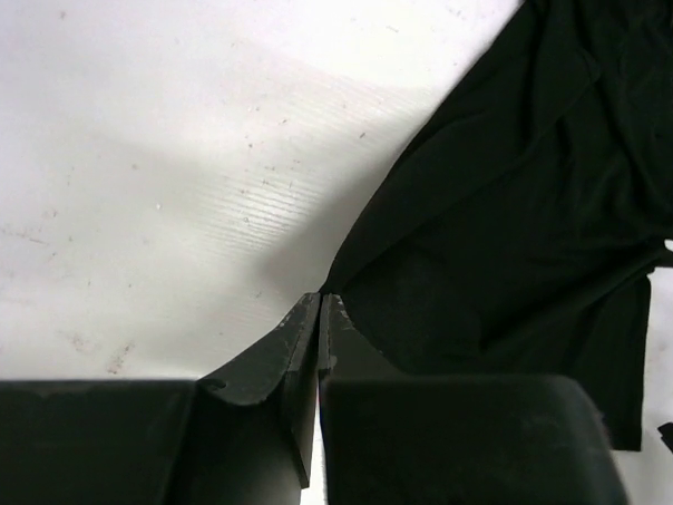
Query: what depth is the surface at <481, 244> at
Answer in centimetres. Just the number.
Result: 33.2
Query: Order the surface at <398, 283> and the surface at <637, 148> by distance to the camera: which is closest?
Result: surface at <398, 283>
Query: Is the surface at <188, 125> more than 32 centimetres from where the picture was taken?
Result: No.
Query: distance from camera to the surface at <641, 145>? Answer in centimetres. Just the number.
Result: 42.1
